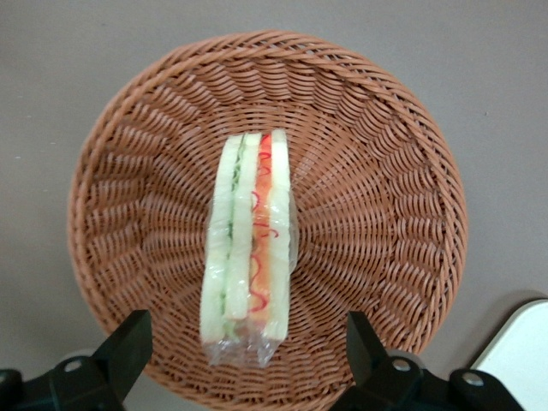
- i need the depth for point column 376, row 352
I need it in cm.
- Approximately 11.4 cm
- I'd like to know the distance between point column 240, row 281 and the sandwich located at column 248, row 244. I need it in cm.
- Approximately 2.2 cm
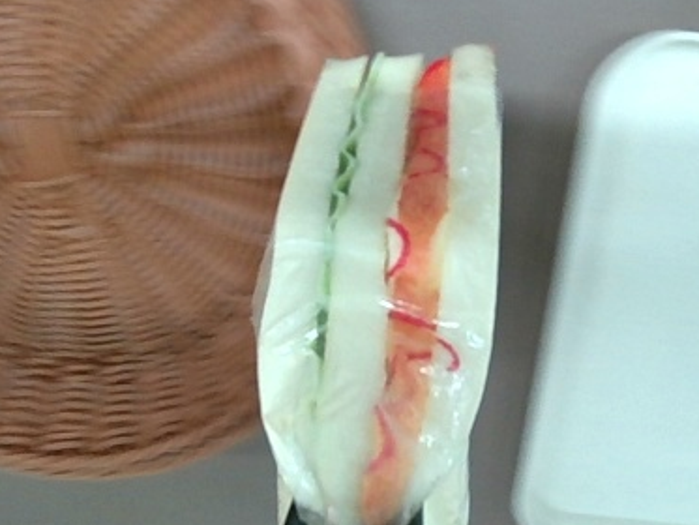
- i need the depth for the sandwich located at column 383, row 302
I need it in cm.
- Approximately 13.3 cm
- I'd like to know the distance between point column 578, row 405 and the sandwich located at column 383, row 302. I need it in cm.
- Approximately 25.6 cm
